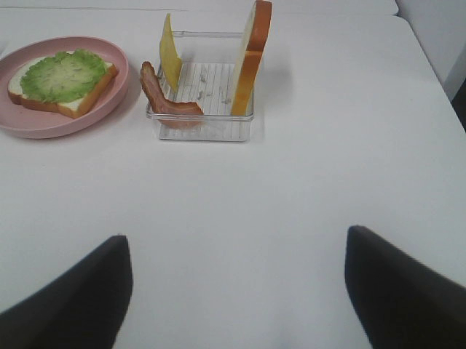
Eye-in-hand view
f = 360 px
The arm nudges the toy bread slice at pixel column 255, row 34 directly toward the smooth bacon strip at pixel column 161, row 105. In which image direction does the toy bread slice at pixel column 255, row 34 move, right or left? left
If the photo is revealed on screen with a downward wipe, which of the smooth bacon strip at pixel column 161, row 105 or the toy bread slice at pixel column 255, row 34 shows up first? the toy bread slice
From the camera's view, the space between the smooth bacon strip at pixel column 161, row 105 and the toy bread slice at pixel column 255, row 34 lies on which side of the toy bread slice at pixel column 255, row 34, left or right? left
